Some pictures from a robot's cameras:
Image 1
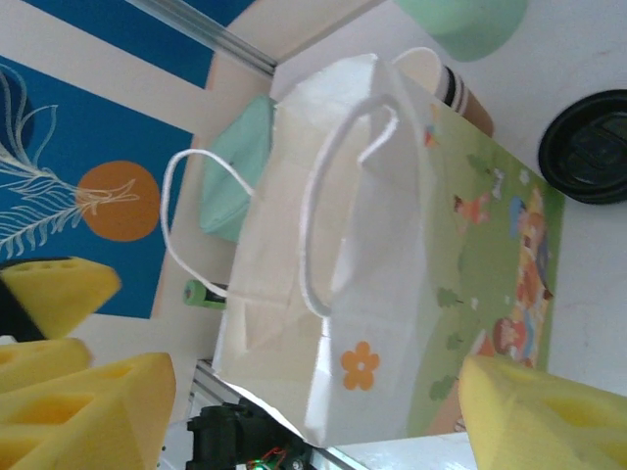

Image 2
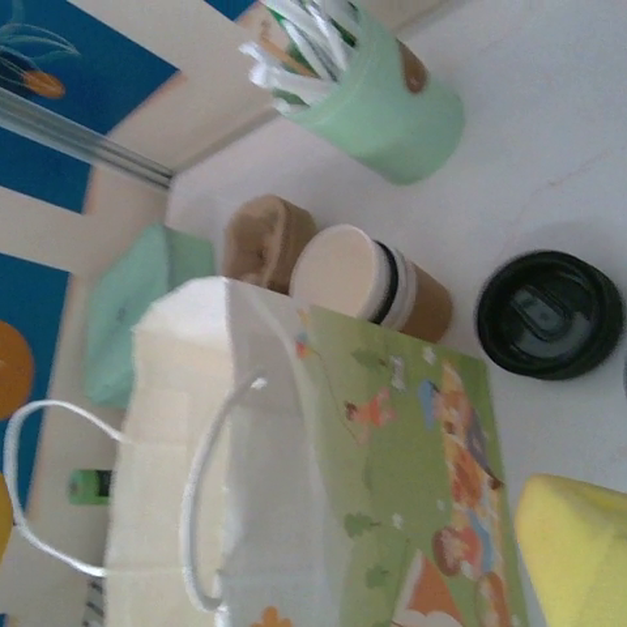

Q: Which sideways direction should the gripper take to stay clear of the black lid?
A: left
